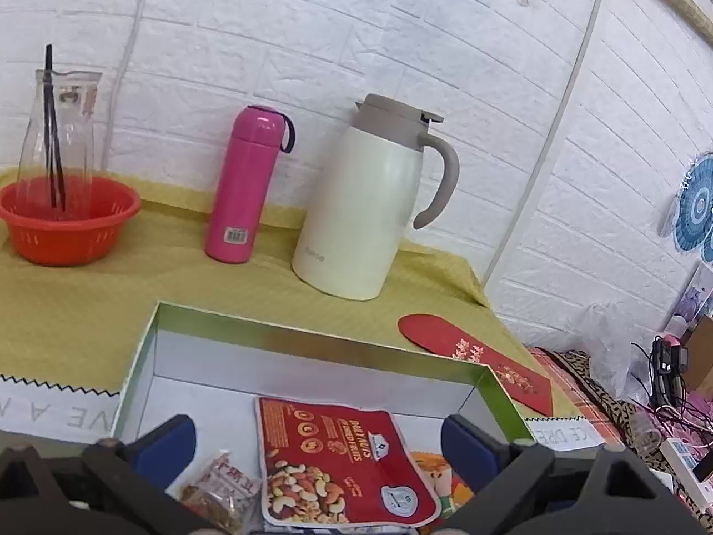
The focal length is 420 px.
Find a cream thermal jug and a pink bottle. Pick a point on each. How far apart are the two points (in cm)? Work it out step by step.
Cream thermal jug: pixel (362, 199), depth ≈ 48.6 cm
Pink bottle: pixel (245, 183), depth ≈ 47.6 cm
Gap across the image ≈ 14.3 cm
Depth gap = 48.6 − 47.6 = 1.0 cm
Distance = √(gap across the image² + depth gap²) = √(14.3² + 1.0²) = 14.3 cm
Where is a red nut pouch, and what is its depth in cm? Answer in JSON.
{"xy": [340, 460], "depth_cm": 26.6}
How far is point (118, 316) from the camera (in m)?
0.347
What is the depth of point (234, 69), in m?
0.458
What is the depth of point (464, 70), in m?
0.520
